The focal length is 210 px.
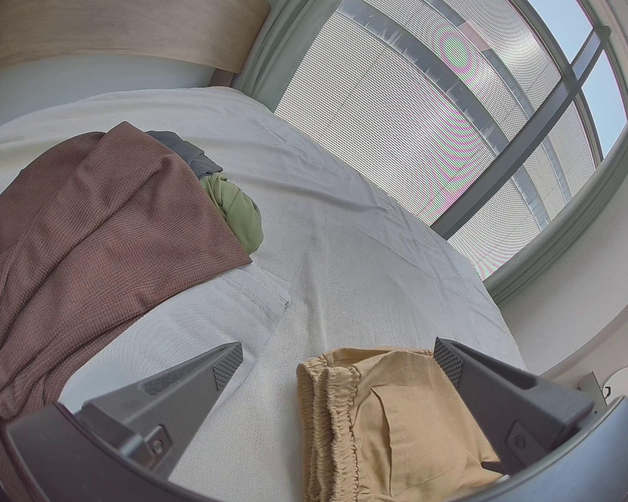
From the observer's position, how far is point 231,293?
190 millimetres

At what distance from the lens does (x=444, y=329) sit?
1.381 feet

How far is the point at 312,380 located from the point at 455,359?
0.436ft

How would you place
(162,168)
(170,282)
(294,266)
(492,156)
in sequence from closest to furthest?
(170,282) < (162,168) < (294,266) < (492,156)

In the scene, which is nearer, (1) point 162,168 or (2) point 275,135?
(1) point 162,168

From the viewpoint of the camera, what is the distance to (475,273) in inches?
46.20

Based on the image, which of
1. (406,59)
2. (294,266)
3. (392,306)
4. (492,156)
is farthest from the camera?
(492,156)

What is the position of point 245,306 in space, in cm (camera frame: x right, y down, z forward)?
(-6.7, 5.3, 19.4)

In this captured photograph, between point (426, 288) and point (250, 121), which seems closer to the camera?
point (426, 288)

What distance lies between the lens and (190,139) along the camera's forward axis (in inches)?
14.01

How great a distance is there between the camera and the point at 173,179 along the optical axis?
0.648ft

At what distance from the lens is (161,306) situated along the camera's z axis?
13.8 cm

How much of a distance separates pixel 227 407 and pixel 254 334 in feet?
0.236

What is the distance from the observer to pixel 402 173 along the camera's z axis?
45.37 inches

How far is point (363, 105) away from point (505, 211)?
1233mm

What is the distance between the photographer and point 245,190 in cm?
36.2

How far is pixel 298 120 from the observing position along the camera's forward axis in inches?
40.44

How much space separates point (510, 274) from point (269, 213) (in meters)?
1.947

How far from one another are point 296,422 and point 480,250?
5.724ft

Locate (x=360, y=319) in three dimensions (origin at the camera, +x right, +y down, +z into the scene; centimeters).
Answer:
(7.1, 10.7, 30.9)

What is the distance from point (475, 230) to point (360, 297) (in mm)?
1410

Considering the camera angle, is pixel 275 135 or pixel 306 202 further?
pixel 275 135

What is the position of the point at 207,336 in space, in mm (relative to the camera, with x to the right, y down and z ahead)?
(-88, 70, 154)
